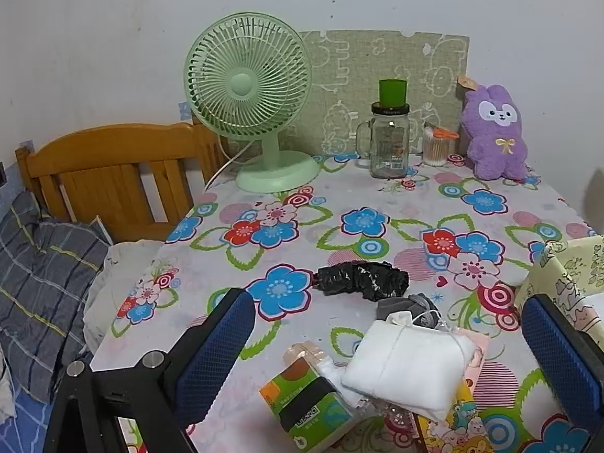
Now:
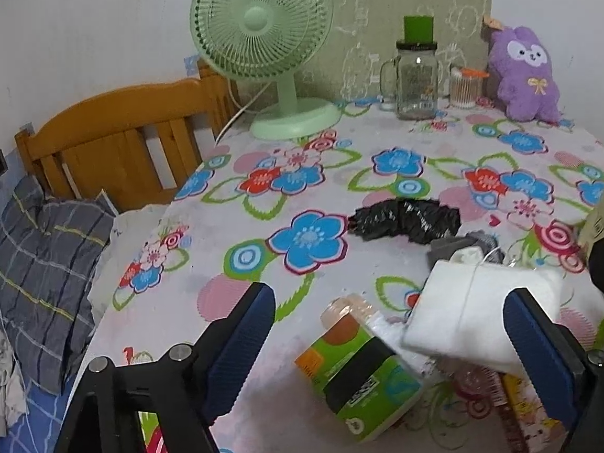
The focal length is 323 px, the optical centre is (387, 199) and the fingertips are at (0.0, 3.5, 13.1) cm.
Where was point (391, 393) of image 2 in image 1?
[328, 420]
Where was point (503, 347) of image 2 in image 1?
[415, 394]
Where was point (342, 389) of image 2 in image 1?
[292, 414]
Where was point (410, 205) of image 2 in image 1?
[364, 269]
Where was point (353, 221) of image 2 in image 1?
[316, 278]
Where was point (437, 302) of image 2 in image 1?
[369, 354]
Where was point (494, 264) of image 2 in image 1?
[419, 326]
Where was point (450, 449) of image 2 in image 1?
out of view
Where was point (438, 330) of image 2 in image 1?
[367, 376]
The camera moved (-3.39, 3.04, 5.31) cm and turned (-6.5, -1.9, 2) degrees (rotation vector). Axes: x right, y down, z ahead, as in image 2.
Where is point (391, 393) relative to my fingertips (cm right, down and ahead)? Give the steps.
Same point in image 1: (328, 420)
Lens distortion: too large to triangulate
Depth ≈ 16.0 cm
Right of the camera ≈ 0.2 cm
Down from the camera ≈ 11.0 cm
Offset = (right, down, depth) − fingertips = (0.2, 11.0, 16.0) − (0.0, 3.5, 13.1) = (0.2, 7.5, 2.9) cm
Between the fingers? no
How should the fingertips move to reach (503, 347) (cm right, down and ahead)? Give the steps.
Same point in image 1: (415, 394)
Lens distortion: too large to triangulate
Depth ≈ 15.1 cm
Right of the camera ≈ 6.2 cm
Down from the camera ≈ 7.9 cm
Offset = (right, down, depth) − fingertips = (6.2, 7.9, 15.1) − (0.0, 3.5, 13.1) = (6.2, 4.4, 2.0) cm
Between the fingers? no
